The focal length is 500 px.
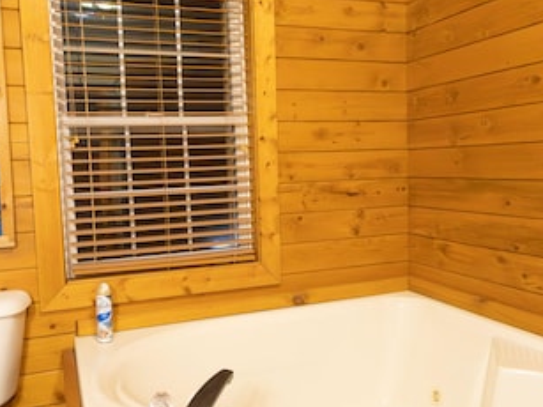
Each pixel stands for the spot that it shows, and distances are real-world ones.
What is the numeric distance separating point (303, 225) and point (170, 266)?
594mm

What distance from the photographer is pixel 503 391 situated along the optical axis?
1.63 m

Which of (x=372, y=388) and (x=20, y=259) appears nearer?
(x=20, y=259)

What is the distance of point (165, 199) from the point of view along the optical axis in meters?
1.97

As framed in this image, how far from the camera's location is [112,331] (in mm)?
1812

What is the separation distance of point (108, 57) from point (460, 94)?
1.38 metres

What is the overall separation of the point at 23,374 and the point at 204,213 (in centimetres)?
91

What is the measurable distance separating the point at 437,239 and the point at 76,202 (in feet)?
4.97

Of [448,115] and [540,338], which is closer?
[540,338]

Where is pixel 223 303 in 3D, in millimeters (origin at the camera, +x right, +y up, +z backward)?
(-205, -414, -2046)

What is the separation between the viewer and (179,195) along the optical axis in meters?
2.00

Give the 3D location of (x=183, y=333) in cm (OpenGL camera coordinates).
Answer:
(-34, -49, -186)

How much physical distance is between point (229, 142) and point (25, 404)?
128 cm

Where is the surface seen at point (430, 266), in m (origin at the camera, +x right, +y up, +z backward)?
(0.70, -0.28, -2.27)

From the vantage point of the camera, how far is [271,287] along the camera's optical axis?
213 centimetres

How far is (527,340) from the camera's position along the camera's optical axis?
67.8 inches

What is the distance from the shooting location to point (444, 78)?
6.92 ft

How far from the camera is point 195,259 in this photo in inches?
79.6

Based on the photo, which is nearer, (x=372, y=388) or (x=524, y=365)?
(x=524, y=365)

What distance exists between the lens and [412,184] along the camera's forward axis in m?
2.34

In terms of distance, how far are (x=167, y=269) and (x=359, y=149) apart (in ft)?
3.27
